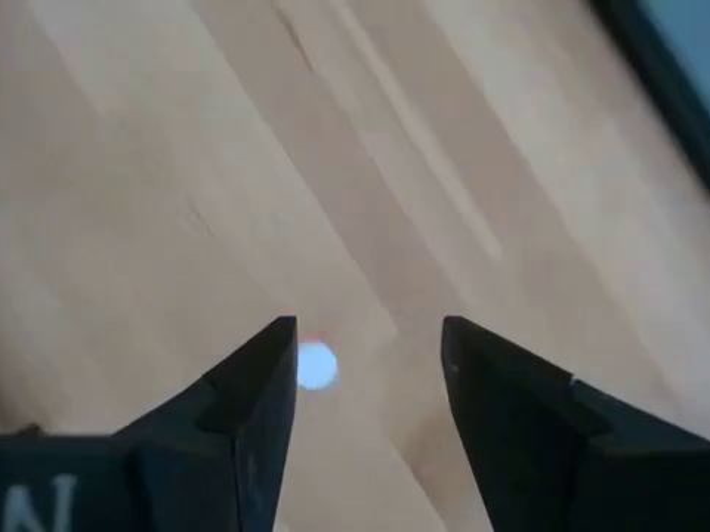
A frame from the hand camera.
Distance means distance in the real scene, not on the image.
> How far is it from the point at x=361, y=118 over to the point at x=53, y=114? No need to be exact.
21 cm.
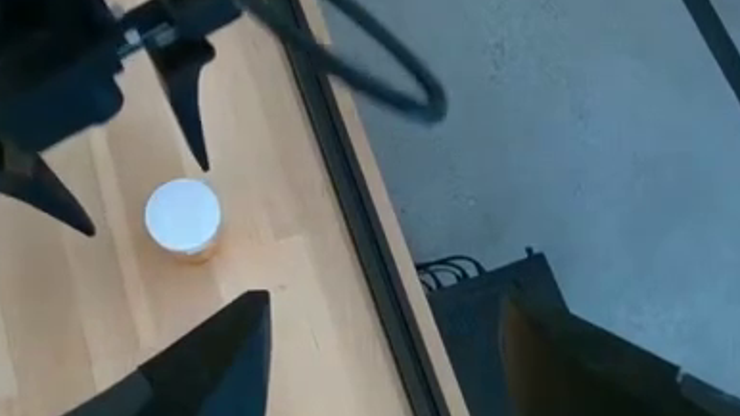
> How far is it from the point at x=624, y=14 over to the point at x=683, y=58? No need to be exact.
19 cm.
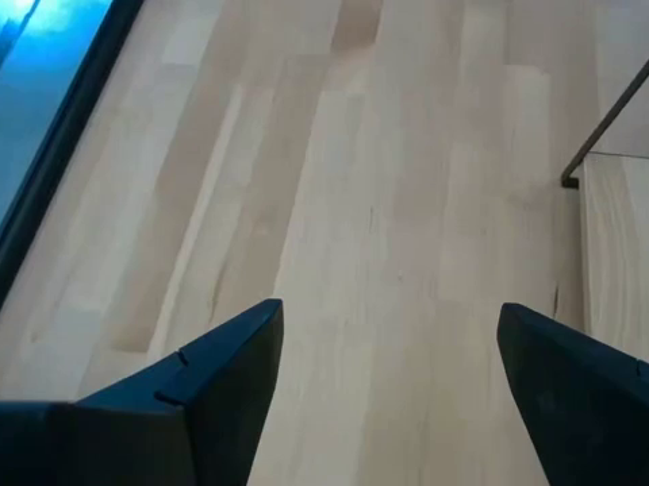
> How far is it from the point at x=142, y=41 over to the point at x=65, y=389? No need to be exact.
38 cm.
